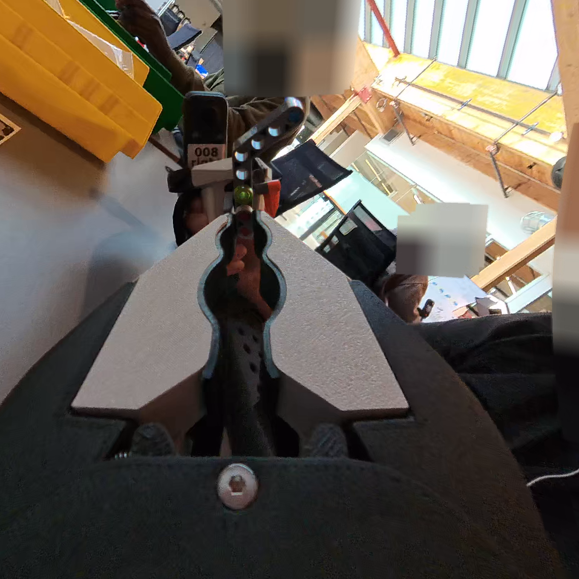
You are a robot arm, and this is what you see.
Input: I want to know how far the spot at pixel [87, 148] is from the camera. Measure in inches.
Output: Maybe 14.1 inches.
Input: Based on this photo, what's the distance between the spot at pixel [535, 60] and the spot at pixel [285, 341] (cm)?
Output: Just about 663.5 centimetres.
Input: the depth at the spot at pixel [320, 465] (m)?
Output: Close to 0.057 metres.
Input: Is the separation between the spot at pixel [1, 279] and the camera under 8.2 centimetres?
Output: No
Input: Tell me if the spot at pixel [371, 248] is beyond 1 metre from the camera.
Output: Yes
